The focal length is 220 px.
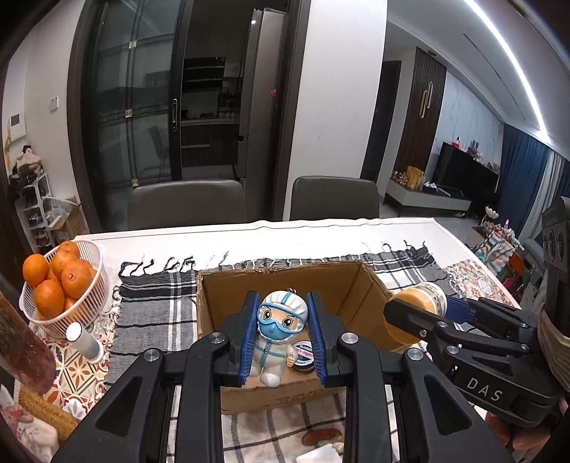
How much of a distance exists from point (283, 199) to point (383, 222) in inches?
35.96

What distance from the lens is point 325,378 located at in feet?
0.211

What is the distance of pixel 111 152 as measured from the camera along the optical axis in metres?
1.073

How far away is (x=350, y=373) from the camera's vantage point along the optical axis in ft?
0.209

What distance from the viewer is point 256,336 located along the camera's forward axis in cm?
10.1

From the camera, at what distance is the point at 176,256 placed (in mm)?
483

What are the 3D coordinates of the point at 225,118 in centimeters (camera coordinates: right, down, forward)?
(-83.2, -179.8, 275.1)

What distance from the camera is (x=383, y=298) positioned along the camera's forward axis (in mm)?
266

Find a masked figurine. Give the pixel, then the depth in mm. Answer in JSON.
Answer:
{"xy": [280, 334], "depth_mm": 96}

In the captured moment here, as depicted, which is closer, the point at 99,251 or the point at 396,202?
the point at 99,251

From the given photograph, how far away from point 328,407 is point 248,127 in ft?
5.253

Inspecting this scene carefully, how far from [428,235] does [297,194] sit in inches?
20.95

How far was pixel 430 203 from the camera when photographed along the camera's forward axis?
2447mm

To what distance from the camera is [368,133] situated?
1.382m

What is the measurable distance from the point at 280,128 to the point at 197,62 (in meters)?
2.338

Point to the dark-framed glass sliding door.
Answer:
[142, 106]

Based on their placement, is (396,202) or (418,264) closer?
(418,264)

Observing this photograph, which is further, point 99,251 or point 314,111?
point 314,111

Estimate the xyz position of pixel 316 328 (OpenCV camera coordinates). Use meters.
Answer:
(0.014, 0.037, 0.088)

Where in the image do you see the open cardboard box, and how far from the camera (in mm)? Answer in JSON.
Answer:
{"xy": [285, 285], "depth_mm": 293}
